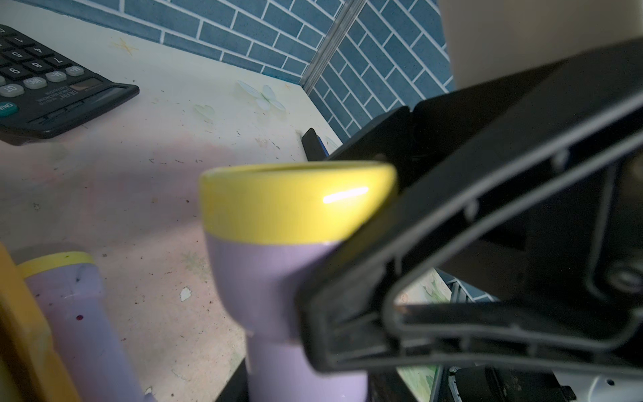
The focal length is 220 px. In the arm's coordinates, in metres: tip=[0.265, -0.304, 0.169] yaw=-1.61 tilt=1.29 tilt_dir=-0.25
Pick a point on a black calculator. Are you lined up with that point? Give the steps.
Black calculator: pixel (54, 95)
Going straight down, the gripper lands at: (203, 390)
Error right in the picture ≈ -0.211 m
Error up in the picture ≈ 0.197 m
Picture right, in the arm's axes = (cos(yaw), sin(yaw)) = (cos(-1.61), sin(-1.61)) = (-0.039, -0.999)
Picture up, in the arm's axes = (-sin(yaw), cos(yaw)) = (0.999, -0.039)
Move = error right * picture right + error up * picture up = -0.211 * (-0.039, -0.999) + 0.197 * (0.999, -0.039) = (0.205, 0.203) m
Target = tip + move = (0.265, -0.304) + (0.205, 0.203) = (0.470, -0.101) m
Length of the move = sqrt(0.205^2 + 0.203^2) = 0.289 m
Lined up (within 0.02 m)? 0.289 >= 0.02, so no
